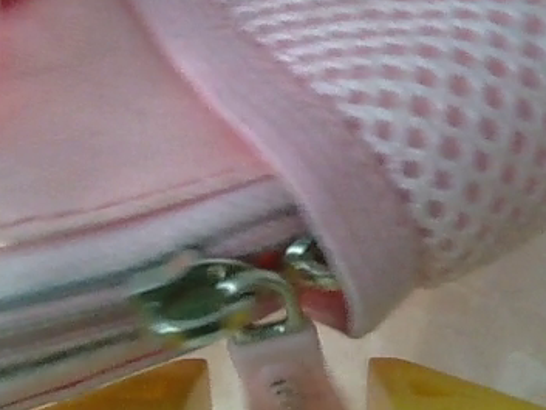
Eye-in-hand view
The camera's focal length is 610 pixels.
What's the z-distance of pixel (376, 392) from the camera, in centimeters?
Somewhere near 8.7 centimeters.

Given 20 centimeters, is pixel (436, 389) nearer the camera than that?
yes

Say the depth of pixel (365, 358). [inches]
The depth is 8.2 inches.

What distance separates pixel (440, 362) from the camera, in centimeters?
19.3 centimeters or so.

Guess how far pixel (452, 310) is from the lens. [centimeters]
I'd say 19.8 centimeters.

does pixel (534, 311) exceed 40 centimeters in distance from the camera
no

